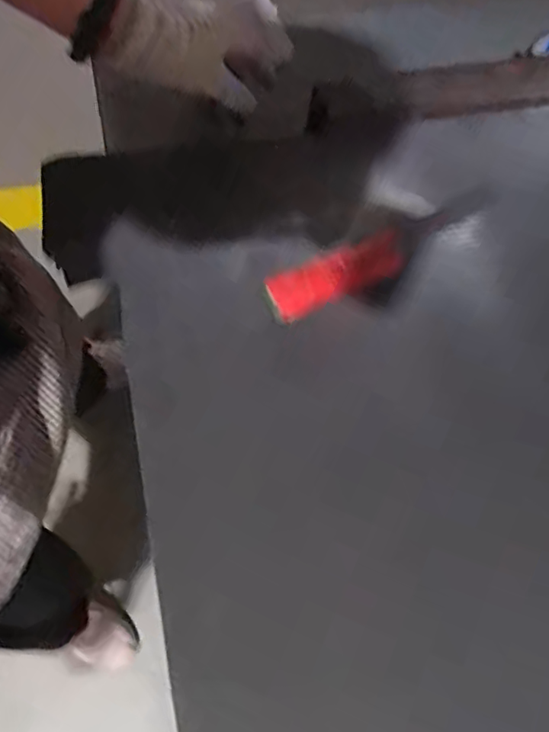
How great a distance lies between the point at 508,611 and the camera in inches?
20.02

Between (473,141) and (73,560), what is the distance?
85.0cm

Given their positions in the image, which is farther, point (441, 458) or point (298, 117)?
point (298, 117)

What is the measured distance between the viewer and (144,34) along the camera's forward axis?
45.7cm

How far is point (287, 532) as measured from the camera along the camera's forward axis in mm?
555

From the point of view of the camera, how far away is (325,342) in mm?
435

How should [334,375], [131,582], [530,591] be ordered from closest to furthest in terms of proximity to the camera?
[334,375] → [530,591] → [131,582]

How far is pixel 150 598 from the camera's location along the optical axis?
3.799 ft

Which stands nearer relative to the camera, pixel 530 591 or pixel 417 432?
pixel 417 432

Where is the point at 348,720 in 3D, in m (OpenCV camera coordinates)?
(0.074, 0.353, 0.549)

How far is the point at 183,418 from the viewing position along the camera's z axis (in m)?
0.536

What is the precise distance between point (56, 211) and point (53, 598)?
0.619 meters

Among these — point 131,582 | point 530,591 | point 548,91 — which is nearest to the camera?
point 530,591

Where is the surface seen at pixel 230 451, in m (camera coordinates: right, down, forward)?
(-0.042, 0.082, 0.536)

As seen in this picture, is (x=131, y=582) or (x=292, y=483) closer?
(x=292, y=483)

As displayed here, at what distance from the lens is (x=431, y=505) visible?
49.2 centimetres

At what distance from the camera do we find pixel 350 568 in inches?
21.50

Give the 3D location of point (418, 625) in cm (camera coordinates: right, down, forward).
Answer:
(13.9, 25.2, 53.7)

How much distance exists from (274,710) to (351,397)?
1.125 feet

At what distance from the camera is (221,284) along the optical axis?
0.433m

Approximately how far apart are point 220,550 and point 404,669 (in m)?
0.214

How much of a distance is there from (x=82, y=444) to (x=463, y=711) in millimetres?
958

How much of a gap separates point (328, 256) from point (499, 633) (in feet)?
1.249
